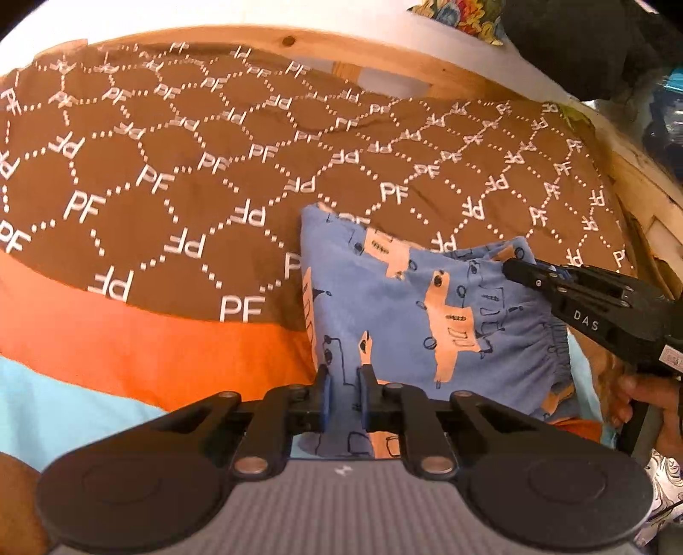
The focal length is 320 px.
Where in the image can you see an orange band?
(128, 342)

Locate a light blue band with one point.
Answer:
(51, 409)

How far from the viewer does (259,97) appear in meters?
0.363

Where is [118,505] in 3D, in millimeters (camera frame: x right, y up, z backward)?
(-42, -39, -37)

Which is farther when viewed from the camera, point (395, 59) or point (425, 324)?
point (395, 59)

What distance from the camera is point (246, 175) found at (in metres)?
0.308

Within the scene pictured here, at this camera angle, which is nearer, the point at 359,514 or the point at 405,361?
the point at 359,514

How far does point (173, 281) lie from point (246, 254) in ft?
0.223

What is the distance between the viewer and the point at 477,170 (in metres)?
0.389

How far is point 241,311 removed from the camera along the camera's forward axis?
0.733 feet

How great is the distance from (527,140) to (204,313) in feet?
1.785

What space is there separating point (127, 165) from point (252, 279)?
0.541 ft

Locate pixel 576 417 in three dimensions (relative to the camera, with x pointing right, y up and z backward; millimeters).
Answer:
(192, -101, -198)

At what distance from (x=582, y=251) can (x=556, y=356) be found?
0.772 feet

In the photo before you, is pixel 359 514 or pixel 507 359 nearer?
pixel 359 514

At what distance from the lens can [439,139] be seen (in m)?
0.431

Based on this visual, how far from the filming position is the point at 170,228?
23.4cm

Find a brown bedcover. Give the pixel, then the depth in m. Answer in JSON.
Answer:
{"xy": [171, 171], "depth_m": 0.252}

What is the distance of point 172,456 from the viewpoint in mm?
56

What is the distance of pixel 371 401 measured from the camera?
0.100m
